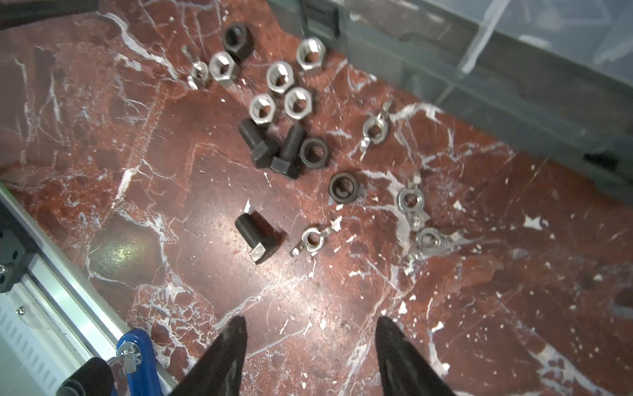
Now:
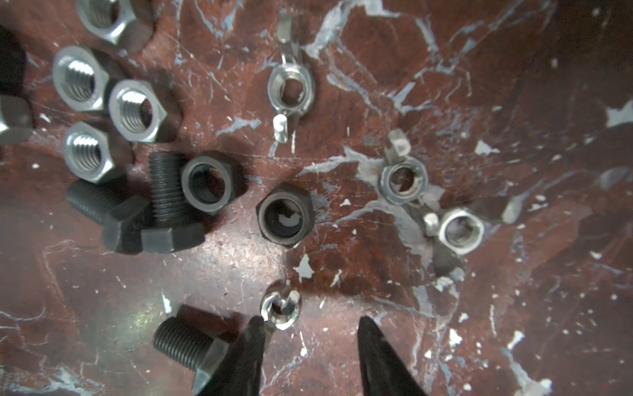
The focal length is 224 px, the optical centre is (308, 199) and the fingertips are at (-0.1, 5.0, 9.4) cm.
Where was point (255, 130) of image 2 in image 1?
[347, 139]
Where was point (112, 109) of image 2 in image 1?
[287, 96]
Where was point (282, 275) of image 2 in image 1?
[322, 222]
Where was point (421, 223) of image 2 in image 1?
[411, 228]
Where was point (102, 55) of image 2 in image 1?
[294, 71]
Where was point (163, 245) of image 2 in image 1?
[282, 168]
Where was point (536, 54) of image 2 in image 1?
[499, 172]
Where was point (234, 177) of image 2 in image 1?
[327, 156]
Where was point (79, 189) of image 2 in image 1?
[247, 123]
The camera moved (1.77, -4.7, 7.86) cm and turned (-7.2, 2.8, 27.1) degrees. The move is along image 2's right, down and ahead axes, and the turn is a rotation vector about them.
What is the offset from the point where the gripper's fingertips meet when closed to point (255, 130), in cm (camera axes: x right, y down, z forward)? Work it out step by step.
Match in image 1: (347, 139)
Lens distortion: small, but non-square pixels can throw off triangulation
Depth by eye ~ 10.3 cm
Right of the camera ~ -2.4 cm
Down from the camera ~ -3.0 cm
Offset = (right, down, depth) - fingertips = (-2.4, -3.0, 10.3) - (-0.1, 5.0, 9.4) = (-2.3, -8.0, 0.9) cm
If I closed now, would that point be between the fingertips? no
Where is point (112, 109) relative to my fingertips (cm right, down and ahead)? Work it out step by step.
Match in image 1: (287, 96)
Lens distortion: small
Corrected for the turn = (287, 96) rotated by (7.2, -2.8, -27.1) degrees = (220, 85)
Disparity in x = 220 - 112 = 108 px
Pixels from centre = 220 - 308 = -88 px
Depth = (focal length * move right - pixels from centre * move ahead) / disparity = (224 * 1.77 - (-88) * 7.86) / 108 = (396.48 - (-691.68)) / 108 = 1088.16 / 108 = 10.1 cm
Right of the camera ~ -8.9 cm
Down from the camera ~ -3.8 cm
Offset = (right, down, depth) - fingertips = (-8.9, -3.8, 10.1) - (-0.1, 5.0, 9.4) = (-8.8, -8.8, 0.7) cm
If I closed now, would that point be between the fingertips? no
